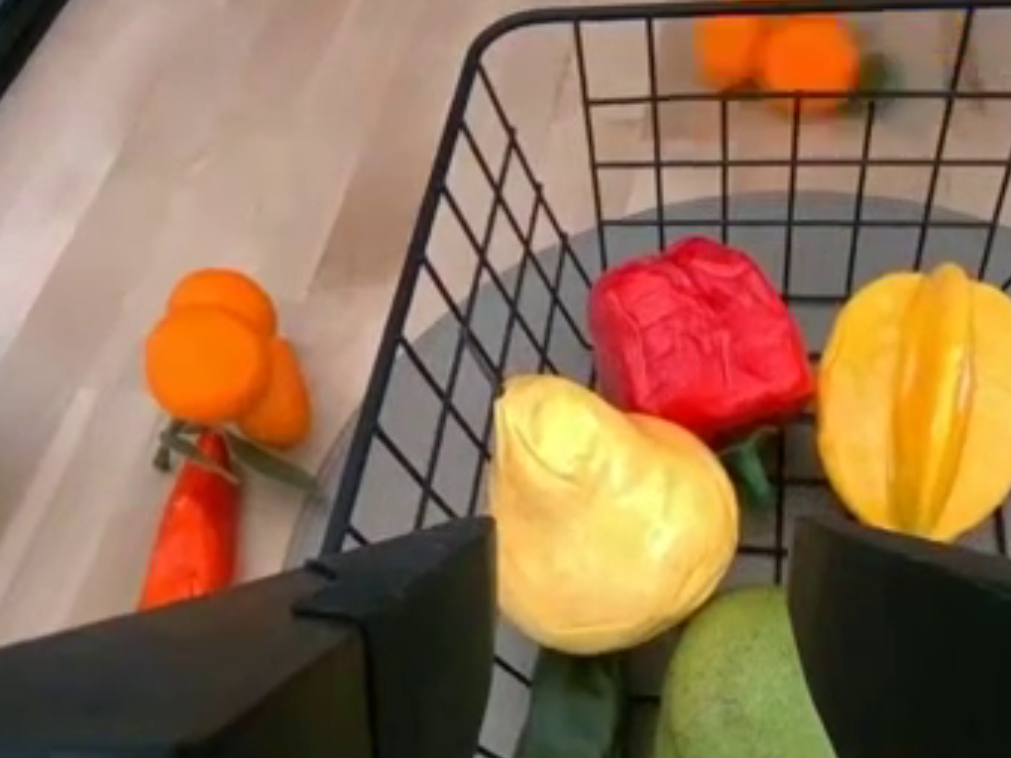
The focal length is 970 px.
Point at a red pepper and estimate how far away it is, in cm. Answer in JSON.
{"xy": [706, 334], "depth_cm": 31.5}
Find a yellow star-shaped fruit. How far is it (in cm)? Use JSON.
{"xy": [929, 399], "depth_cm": 30.2}
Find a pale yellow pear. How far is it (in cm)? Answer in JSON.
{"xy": [611, 509], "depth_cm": 24.5}
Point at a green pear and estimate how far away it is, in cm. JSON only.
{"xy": [744, 738], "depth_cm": 22.5}
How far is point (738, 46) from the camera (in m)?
0.431
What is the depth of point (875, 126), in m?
0.462
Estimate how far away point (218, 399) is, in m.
0.345
